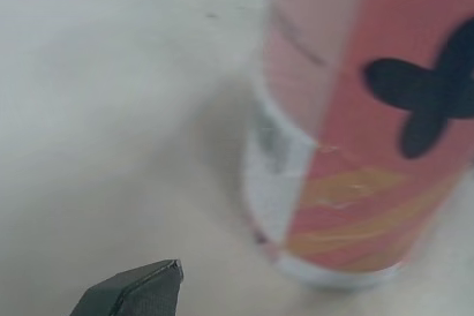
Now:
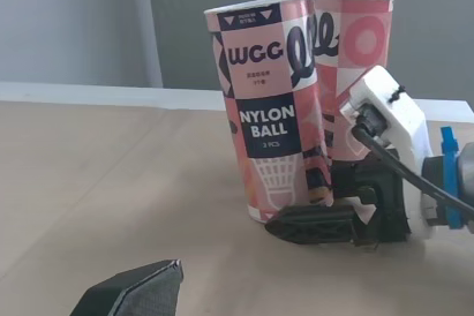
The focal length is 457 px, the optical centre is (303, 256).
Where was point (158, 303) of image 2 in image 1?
on the gripper
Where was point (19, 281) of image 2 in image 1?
out of view
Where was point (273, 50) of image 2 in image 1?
out of view
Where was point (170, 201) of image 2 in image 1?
out of view
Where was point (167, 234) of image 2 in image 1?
out of view
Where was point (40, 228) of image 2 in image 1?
out of view
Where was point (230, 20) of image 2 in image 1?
out of view
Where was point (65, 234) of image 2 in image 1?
out of view
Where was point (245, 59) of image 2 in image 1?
out of view
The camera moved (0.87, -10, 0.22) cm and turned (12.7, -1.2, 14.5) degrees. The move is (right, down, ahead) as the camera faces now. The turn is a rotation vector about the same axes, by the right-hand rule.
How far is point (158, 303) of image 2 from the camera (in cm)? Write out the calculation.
In image 1: it moves with the camera, so can't triangulate
Depth by eye: about 8.6 cm
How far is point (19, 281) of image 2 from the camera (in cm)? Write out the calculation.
In image 1: out of view, so can't triangulate
Depth by eye: about 30.7 cm
